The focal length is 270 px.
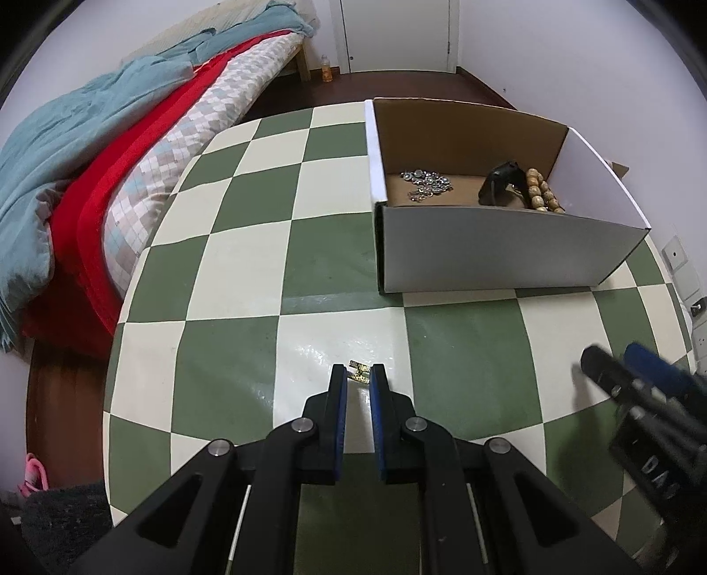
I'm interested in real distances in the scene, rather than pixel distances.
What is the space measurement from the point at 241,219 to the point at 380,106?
14.5 centimetres

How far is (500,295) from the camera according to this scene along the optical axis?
0.514 ft

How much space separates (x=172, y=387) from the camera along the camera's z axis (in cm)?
14.6

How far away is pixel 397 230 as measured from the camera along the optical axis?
11.3 cm

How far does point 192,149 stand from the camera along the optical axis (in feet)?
1.099

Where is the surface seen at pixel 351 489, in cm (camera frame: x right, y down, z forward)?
(-0.2, 9.7, 11.5)

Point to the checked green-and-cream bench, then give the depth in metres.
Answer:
[336, 248], 0.184 metres

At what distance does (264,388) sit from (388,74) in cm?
225.6

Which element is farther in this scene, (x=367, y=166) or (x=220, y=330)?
(x=367, y=166)

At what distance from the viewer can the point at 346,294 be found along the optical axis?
167mm

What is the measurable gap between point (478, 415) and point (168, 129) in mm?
577

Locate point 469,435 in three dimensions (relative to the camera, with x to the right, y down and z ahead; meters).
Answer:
(0.060, 0.071, 0.122)

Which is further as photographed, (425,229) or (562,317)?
(562,317)

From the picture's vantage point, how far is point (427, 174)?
8.20 inches

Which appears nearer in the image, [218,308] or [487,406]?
[487,406]

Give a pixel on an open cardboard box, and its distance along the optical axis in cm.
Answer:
(495, 252), 12.4 cm

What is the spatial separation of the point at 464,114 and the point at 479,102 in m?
1.680

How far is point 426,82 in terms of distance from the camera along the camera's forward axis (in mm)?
1420

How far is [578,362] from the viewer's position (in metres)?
0.129
